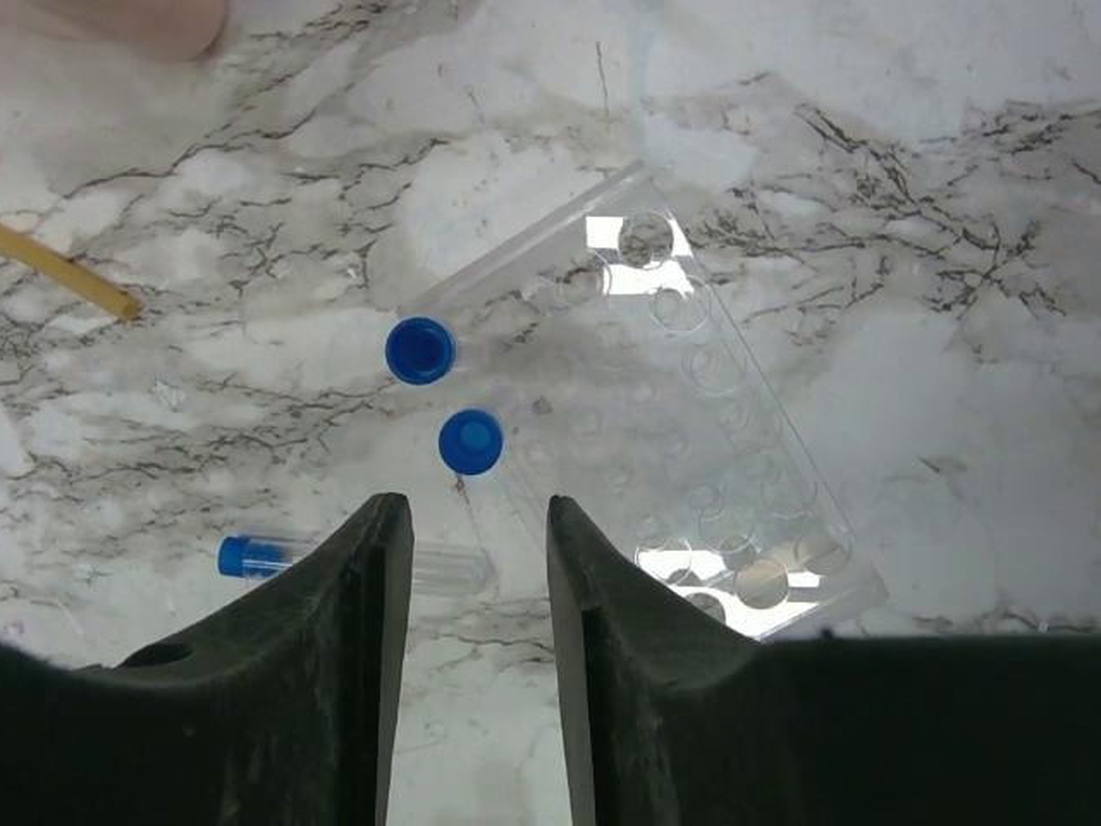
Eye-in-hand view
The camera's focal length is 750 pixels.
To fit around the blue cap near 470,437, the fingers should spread 0.5 inches.
